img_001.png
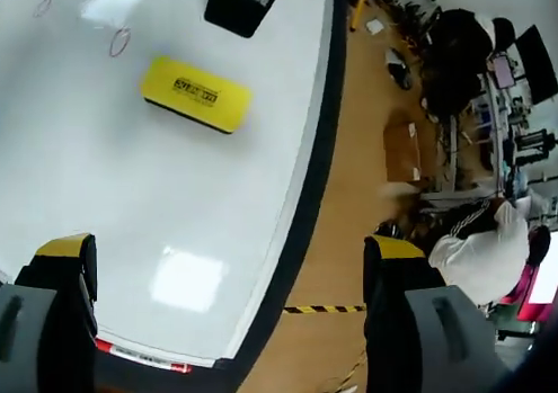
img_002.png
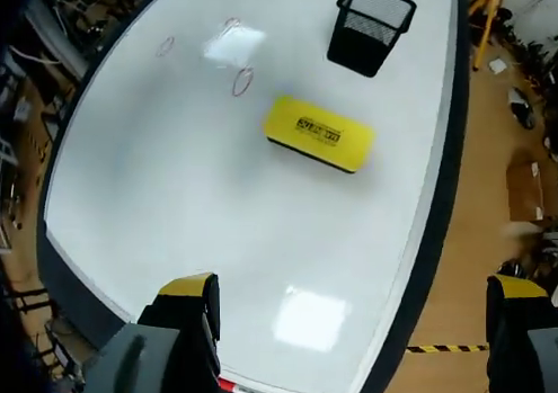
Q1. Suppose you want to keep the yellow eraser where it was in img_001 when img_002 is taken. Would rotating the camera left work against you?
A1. yes

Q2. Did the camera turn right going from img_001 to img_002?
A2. no

